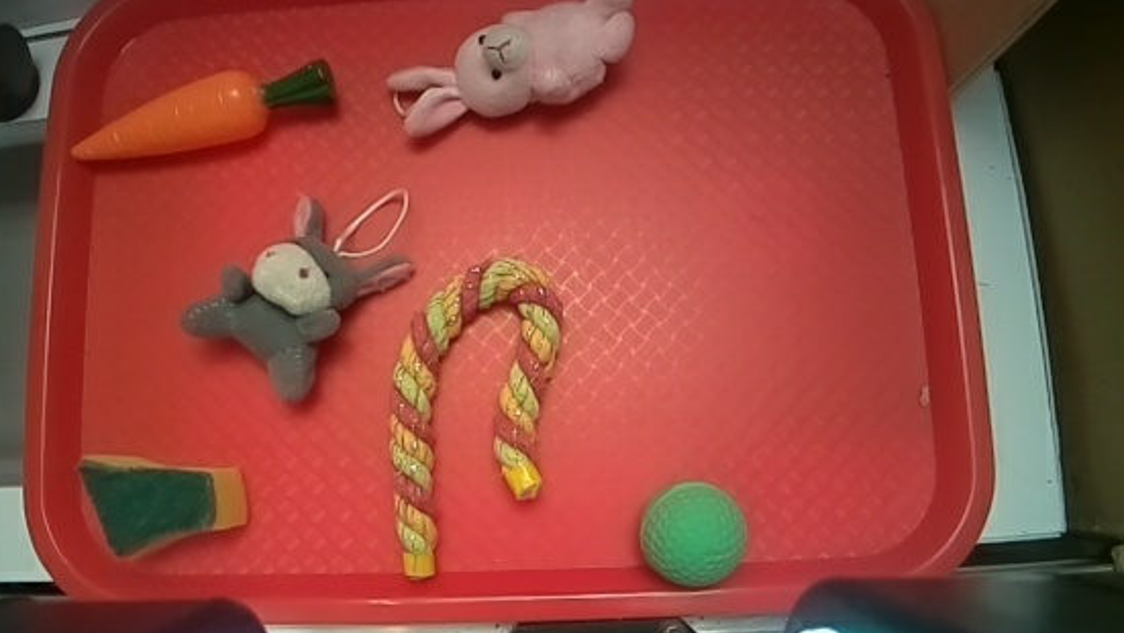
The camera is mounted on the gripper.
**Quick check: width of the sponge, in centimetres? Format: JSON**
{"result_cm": 3.1}

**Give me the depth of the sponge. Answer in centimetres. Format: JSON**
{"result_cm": 26.3}

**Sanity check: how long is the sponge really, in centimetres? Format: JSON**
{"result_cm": 6.1}

